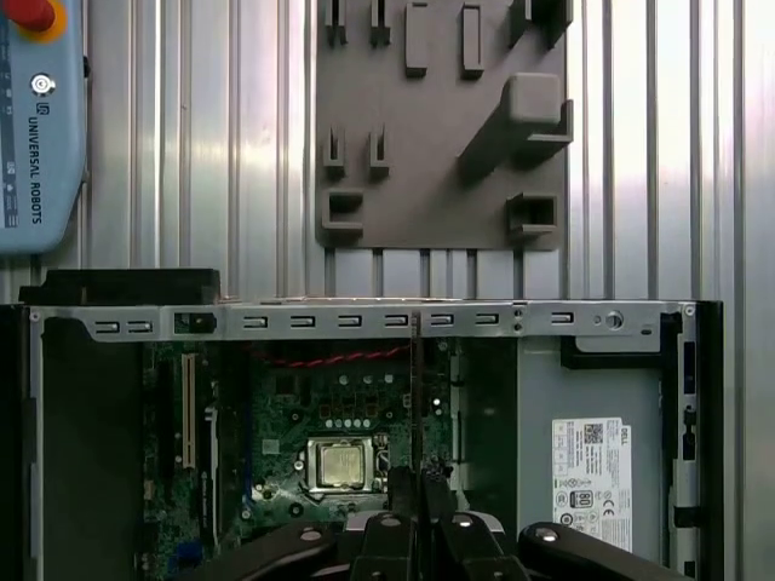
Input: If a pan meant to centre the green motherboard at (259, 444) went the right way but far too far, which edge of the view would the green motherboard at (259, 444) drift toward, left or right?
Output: right
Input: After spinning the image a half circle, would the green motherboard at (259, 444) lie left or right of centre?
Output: right
